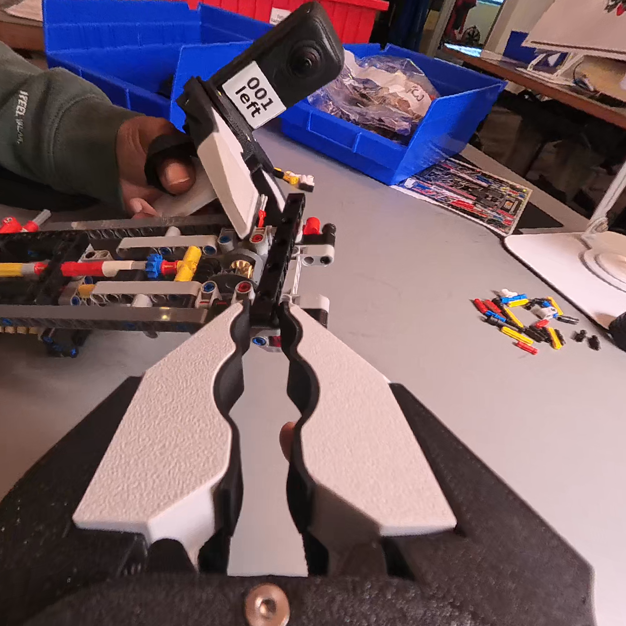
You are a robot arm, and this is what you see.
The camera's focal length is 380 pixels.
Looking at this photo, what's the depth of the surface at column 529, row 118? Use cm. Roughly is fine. 189
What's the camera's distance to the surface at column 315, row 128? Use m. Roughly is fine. 0.52
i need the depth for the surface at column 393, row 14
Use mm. 3125
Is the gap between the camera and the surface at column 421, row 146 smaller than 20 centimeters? no
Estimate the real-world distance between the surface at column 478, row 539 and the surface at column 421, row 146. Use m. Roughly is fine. 0.51
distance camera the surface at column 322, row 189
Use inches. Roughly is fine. 18
